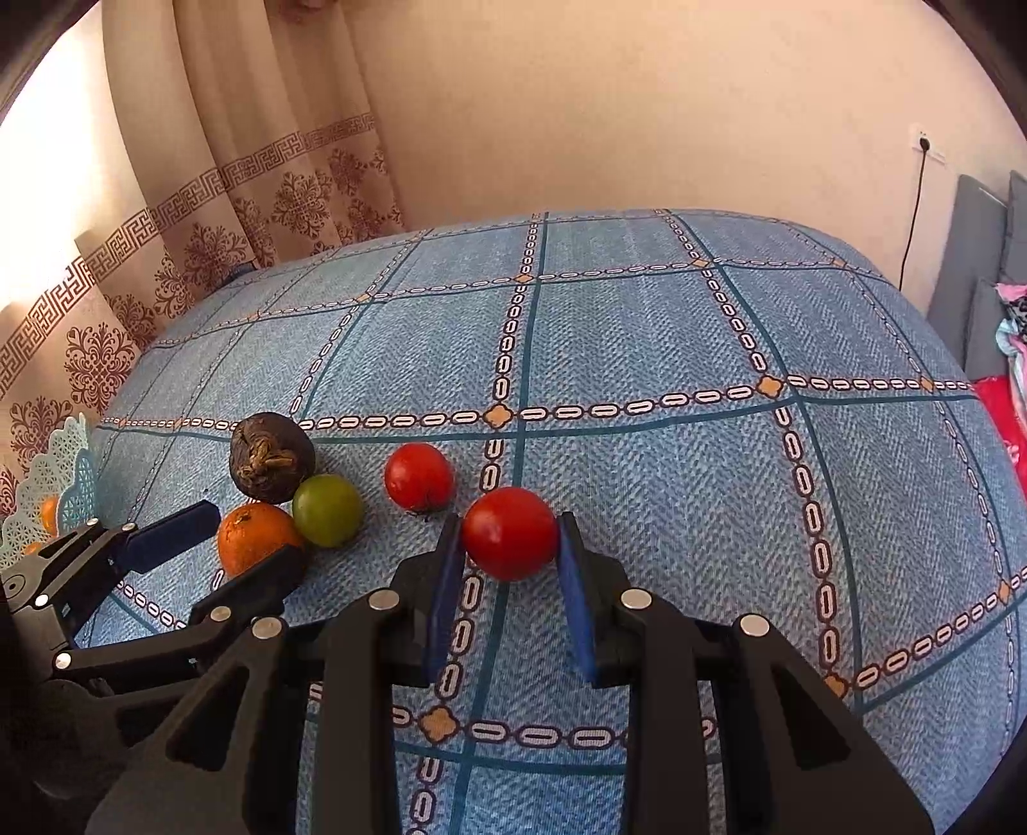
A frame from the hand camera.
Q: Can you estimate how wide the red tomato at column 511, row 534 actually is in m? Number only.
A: 0.027
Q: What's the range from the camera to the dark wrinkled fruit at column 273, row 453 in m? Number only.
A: 0.137
